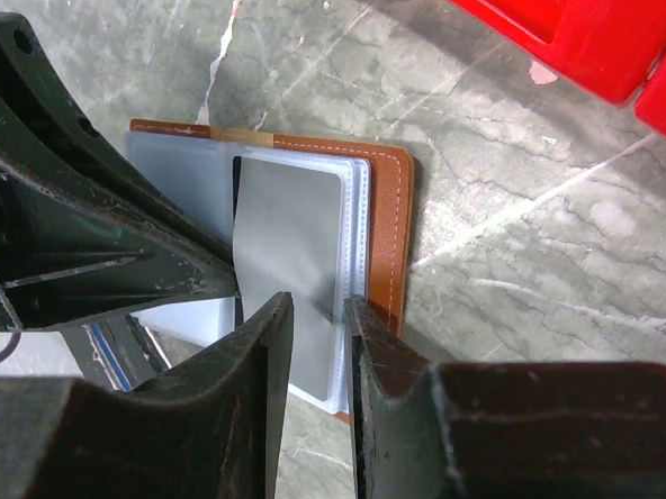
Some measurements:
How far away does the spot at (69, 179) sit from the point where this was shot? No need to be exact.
14 centimeters.
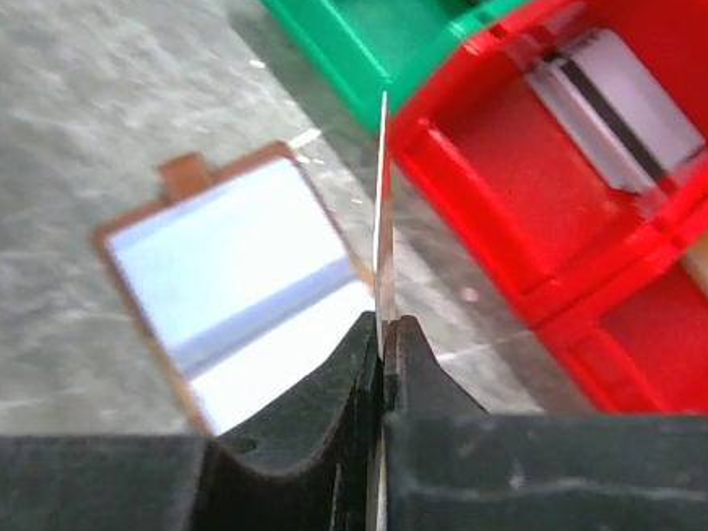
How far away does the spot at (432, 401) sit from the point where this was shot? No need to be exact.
9 centimeters.
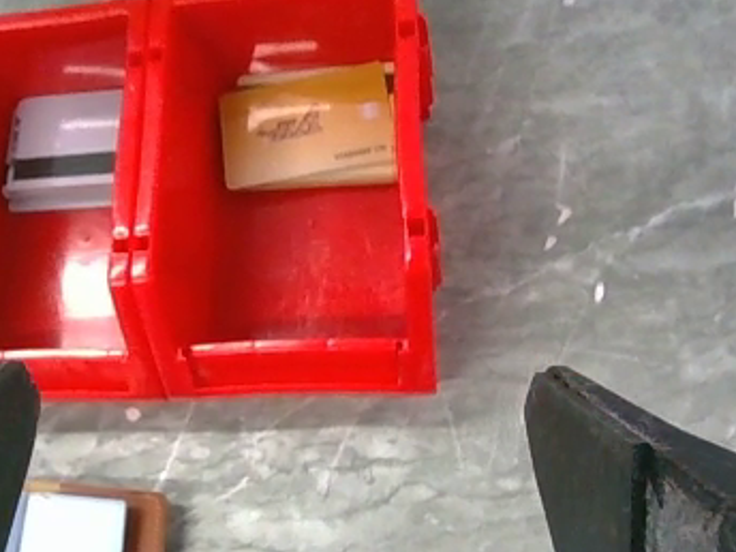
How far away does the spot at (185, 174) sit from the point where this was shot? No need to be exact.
37 centimeters.
